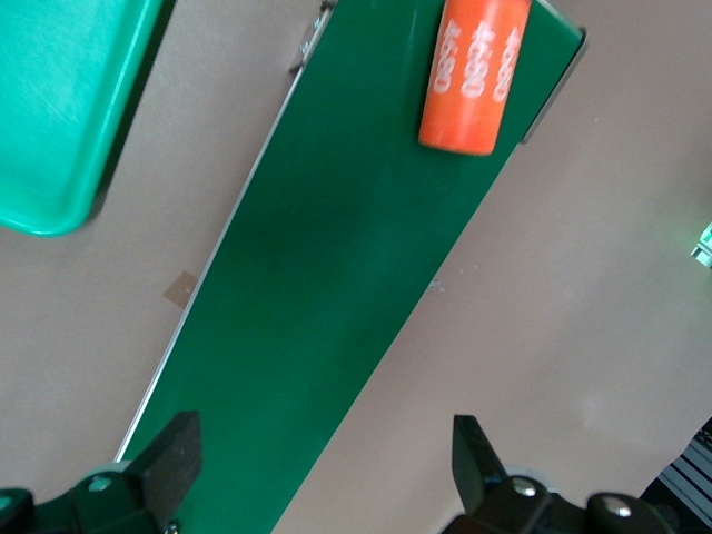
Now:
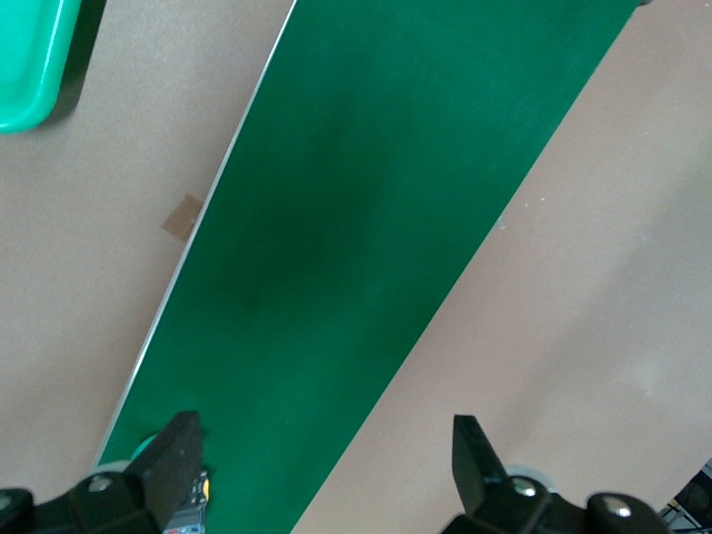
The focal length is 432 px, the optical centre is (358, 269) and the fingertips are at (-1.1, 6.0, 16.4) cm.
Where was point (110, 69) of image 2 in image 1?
[128, 184]
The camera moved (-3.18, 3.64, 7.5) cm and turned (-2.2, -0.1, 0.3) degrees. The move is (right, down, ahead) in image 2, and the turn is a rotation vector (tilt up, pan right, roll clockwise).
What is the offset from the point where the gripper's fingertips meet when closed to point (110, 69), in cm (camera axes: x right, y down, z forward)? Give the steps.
In image 1: (128, 184)
Lens distortion: small
Corrected for the turn = (128, 184) rotated by (2.2, 0.1, -0.3) degrees = (127, 168)
Disparity in y = 168 - 69 = 99 px
Pixels from centre = 168 - 269 = -101 px
Depth = (focal length * move down - pixels from centre * move ahead) / disparity = (432 * 3.64 - (-101) * 7.5) / 99 = (1572.48 - (-757.5)) / 99 = 2329.98 / 99 = 23.5 cm
Right of the camera: about -13.7 cm
Down from the camera: about -11.0 cm
From the fingertips = (right, down, depth) - fingertips = (-13.7, -11.0, 23.5) - (-1.1, 6.0, 16.4) = (-12.6, -17.0, 7.1) cm
If I closed now, would that point be between the fingertips? no
